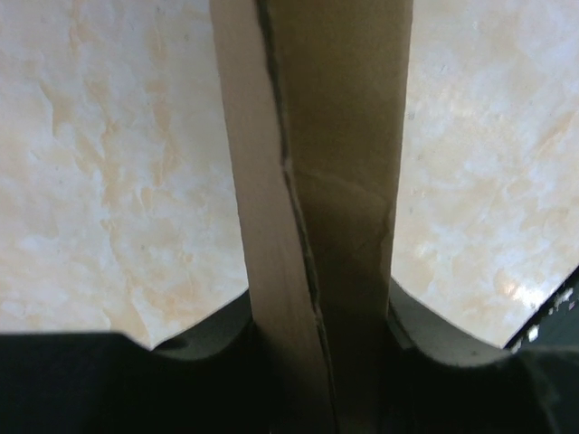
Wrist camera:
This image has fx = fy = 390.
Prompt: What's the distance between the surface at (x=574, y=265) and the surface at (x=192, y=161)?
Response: Around 230 mm, point to point.

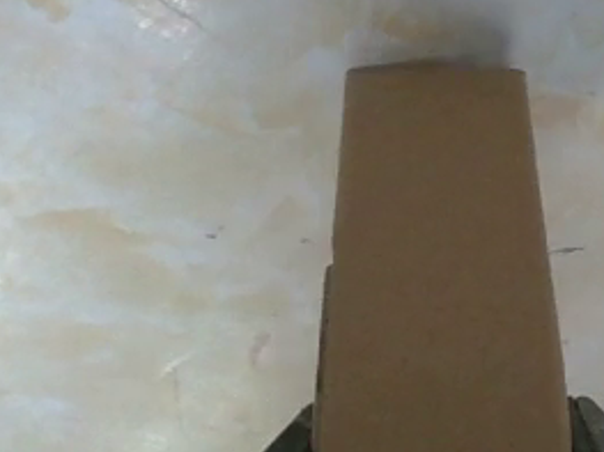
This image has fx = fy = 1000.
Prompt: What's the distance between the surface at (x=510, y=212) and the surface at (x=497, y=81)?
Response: Around 31 mm, point to point.

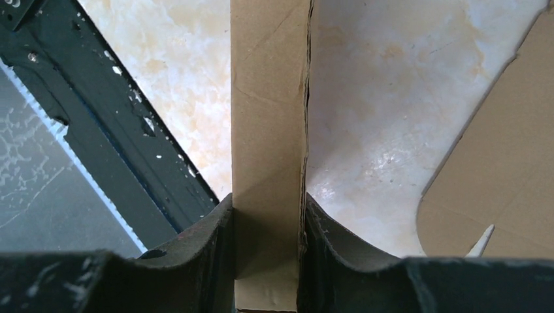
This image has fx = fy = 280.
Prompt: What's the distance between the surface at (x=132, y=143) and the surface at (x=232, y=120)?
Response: Around 236 mm, point to point.

